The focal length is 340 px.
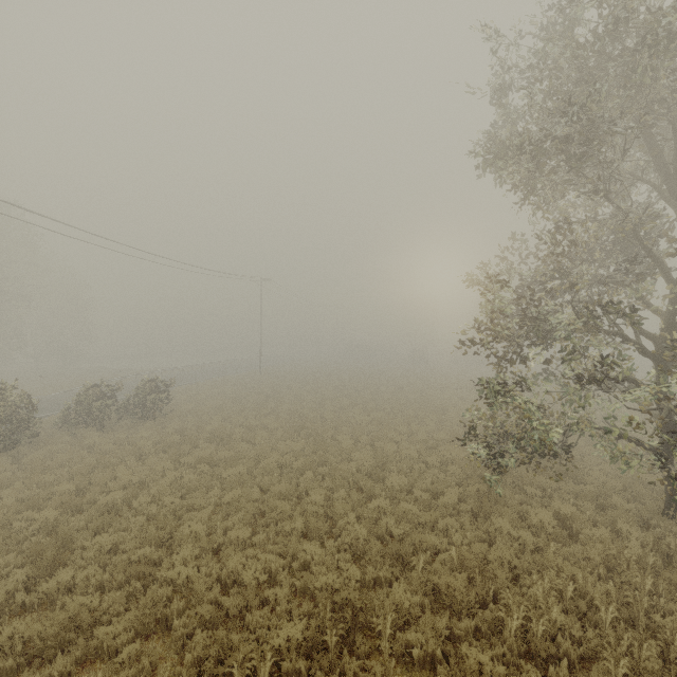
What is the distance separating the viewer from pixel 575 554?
7.78 m

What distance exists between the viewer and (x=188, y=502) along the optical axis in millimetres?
10406

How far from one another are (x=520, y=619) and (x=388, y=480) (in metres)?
5.63

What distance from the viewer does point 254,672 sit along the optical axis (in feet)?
17.3

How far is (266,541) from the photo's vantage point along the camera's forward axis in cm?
874

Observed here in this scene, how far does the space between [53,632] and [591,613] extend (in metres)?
9.67

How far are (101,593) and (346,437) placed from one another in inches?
406

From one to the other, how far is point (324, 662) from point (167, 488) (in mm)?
7652

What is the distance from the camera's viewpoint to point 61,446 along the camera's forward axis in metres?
15.3

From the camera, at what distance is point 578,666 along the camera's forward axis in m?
5.39

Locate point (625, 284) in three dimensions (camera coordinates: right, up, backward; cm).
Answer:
(858, 163, -1011)

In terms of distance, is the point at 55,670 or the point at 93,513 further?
the point at 93,513

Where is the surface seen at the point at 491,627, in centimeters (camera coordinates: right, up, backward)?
(281, -531, -621)

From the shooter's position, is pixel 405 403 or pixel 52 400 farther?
pixel 52 400

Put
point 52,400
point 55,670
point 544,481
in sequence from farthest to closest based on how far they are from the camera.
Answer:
point 52,400, point 544,481, point 55,670

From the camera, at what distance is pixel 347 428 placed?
17.8m

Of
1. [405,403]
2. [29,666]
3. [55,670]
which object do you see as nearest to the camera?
[55,670]

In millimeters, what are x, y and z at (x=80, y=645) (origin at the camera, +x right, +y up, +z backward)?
(-4331, -5167, -5691)

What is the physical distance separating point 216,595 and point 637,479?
1389 cm

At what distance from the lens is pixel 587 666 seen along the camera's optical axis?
560 centimetres

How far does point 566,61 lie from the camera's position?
8.34 meters

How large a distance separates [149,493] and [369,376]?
1205 inches

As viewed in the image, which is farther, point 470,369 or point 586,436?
point 470,369
